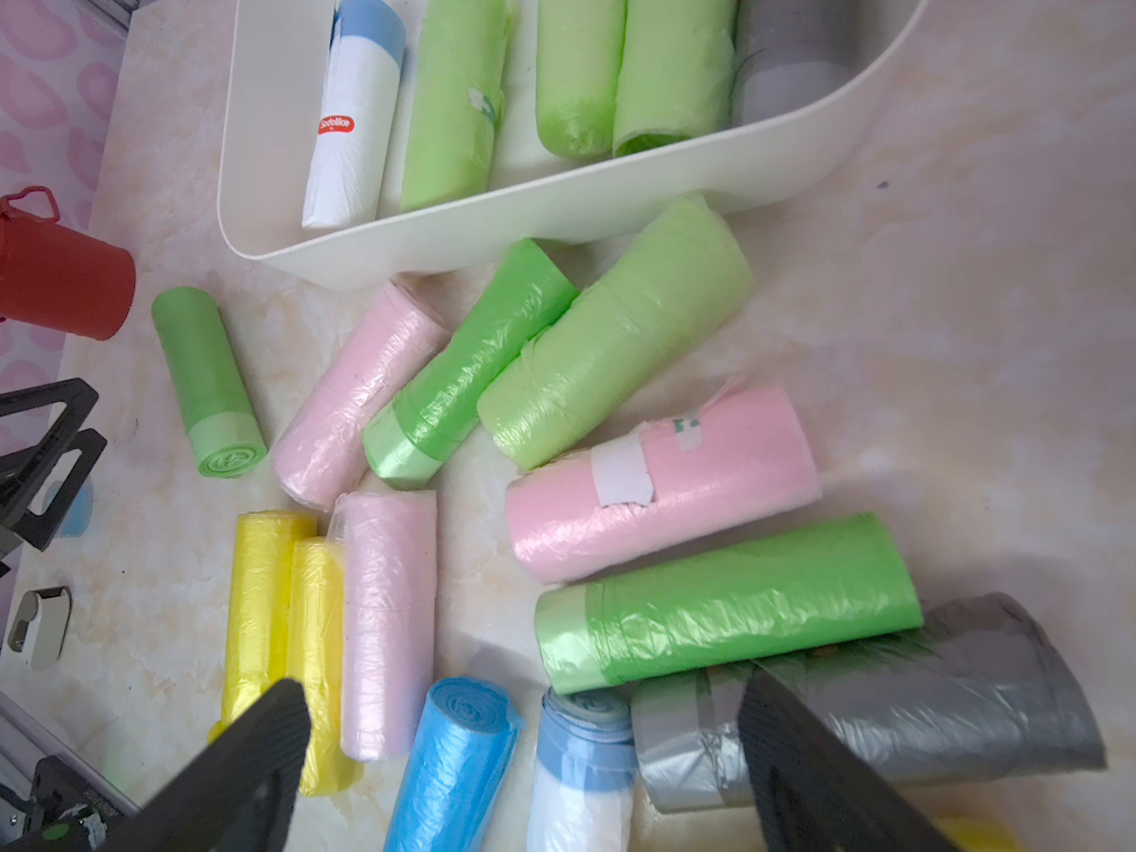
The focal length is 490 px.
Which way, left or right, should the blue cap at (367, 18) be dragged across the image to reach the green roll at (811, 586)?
Right
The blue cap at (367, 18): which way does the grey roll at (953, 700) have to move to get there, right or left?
Left
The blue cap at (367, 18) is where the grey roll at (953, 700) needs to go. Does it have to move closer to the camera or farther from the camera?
Farther
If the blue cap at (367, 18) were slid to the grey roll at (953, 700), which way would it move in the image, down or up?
Down
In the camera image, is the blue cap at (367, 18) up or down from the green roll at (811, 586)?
Up
